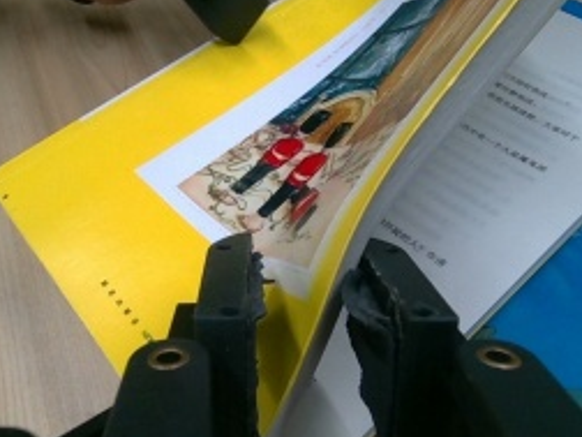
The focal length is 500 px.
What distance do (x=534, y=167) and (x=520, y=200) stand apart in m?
0.02

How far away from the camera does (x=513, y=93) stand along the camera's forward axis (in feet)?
0.64

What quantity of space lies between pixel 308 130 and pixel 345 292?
9.6 centimetres

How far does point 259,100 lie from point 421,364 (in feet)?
0.46

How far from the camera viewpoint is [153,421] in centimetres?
5.4

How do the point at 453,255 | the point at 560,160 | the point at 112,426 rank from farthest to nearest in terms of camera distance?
the point at 560,160, the point at 453,255, the point at 112,426

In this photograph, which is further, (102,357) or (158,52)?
(158,52)

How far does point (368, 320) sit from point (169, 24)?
26.9 centimetres

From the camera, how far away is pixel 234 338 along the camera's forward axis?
0.236 feet

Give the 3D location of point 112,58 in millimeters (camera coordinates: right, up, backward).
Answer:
(-101, 90, -280)

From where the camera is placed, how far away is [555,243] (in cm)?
15.7

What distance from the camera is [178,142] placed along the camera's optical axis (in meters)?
0.18

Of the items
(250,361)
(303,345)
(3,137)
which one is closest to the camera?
(250,361)

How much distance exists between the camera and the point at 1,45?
0.29 meters

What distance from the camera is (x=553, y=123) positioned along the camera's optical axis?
18.6 centimetres

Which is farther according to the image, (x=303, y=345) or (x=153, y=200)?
(x=153, y=200)

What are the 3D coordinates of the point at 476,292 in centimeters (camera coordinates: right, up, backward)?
(5.3, -2.1, -14.7)

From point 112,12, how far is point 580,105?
262 millimetres

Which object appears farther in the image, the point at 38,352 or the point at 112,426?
the point at 38,352

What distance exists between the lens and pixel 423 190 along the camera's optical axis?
17.2cm

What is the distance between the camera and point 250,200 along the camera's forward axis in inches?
6.43

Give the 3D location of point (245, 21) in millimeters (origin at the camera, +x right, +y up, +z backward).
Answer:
(-17, 73, -189)

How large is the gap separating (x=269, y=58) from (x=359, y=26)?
3.9 centimetres
